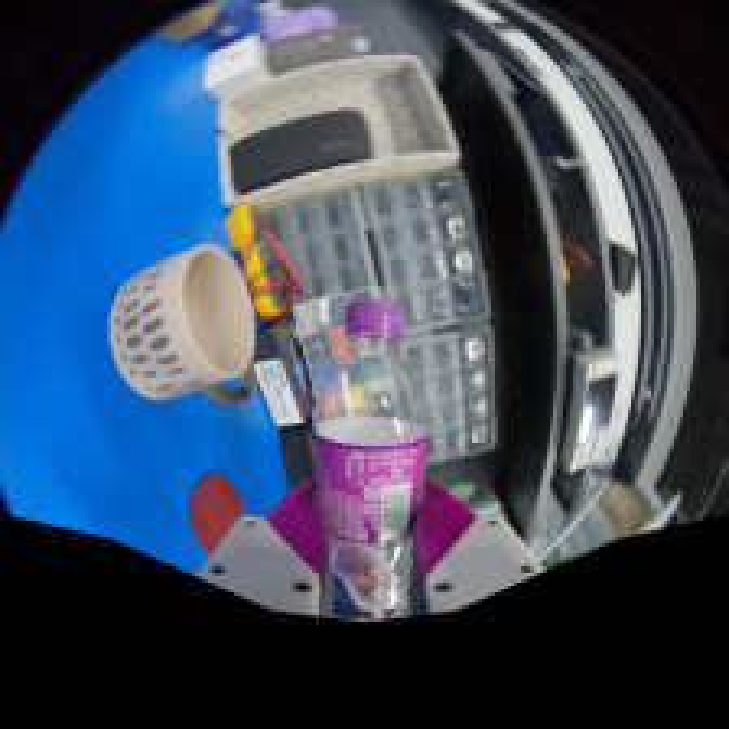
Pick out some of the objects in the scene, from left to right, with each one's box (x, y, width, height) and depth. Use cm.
- beige spotted mug: [107, 244, 150, 160]; 12.6 cm
- red round coaster: [189, 475, 55, 78]; 21.6 cm
- yellow multimeter: [225, 205, 58, 114]; 33.0 cm
- black case: [231, 111, 140, 84]; 30.2 cm
- clear plastic organizer box: [254, 169, 237, 160]; 43.7 cm
- black box with label: [254, 319, 58, 107]; 37.4 cm
- clear plastic organizer box: [293, 290, 205, 172]; 50.5 cm

